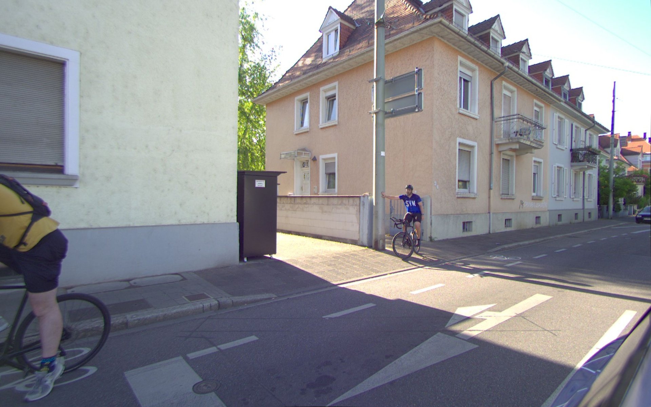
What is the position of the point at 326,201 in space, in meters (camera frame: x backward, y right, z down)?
(-11.35, 0.17, 0.06)

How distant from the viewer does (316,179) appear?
1721 cm

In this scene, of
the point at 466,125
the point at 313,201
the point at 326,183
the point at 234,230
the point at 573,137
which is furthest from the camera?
the point at 573,137

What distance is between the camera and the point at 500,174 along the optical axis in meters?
15.8

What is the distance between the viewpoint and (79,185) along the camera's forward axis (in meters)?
5.45

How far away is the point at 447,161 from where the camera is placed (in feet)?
41.8

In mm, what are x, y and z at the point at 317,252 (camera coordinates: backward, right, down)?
(-8609, -99, 1304)

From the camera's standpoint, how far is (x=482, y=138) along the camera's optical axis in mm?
14552

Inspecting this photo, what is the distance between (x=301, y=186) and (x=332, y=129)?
3874 millimetres

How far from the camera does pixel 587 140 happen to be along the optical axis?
82.6 feet

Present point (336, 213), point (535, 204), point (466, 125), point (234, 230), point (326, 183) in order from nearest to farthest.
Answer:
point (234, 230), point (336, 213), point (466, 125), point (326, 183), point (535, 204)

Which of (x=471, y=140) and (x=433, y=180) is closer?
(x=433, y=180)

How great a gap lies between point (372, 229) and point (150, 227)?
19.8 ft

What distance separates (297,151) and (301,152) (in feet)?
1.37

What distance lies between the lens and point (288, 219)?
43.0 ft

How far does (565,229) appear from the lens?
56.8ft

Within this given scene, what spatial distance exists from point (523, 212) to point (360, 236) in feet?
39.0

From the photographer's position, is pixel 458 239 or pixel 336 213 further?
pixel 458 239

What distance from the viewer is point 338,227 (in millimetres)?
10886

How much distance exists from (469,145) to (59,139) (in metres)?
13.6

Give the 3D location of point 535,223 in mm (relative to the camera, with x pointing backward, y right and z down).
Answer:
(-18598, 11861, 1241)

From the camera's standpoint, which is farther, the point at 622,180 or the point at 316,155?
the point at 622,180

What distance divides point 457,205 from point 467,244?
7.64 feet
